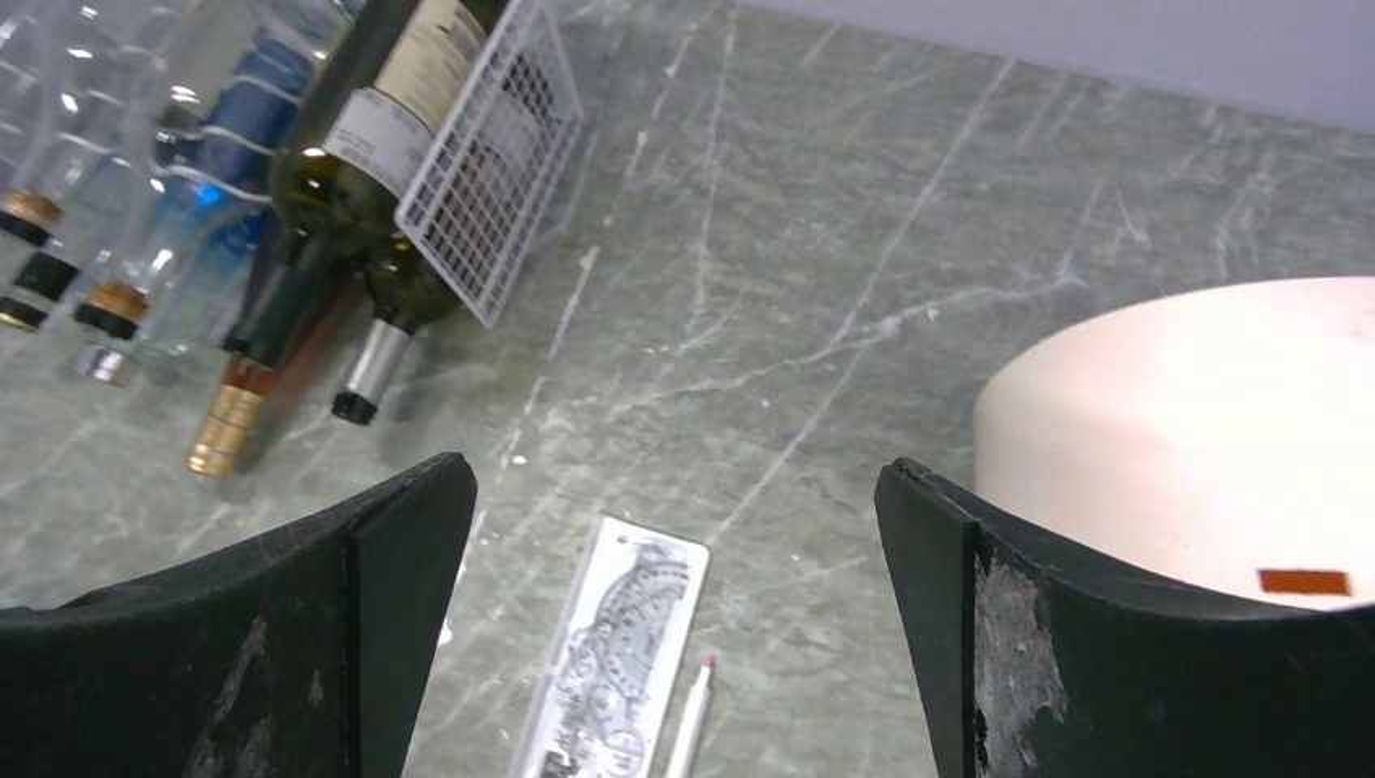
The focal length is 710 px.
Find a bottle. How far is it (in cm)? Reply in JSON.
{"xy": [380, 101], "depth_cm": 38.8}
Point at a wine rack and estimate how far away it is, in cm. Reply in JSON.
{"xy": [471, 211], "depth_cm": 46.1}
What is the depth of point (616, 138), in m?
0.585
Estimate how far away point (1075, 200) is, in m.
0.542
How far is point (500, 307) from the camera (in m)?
0.533
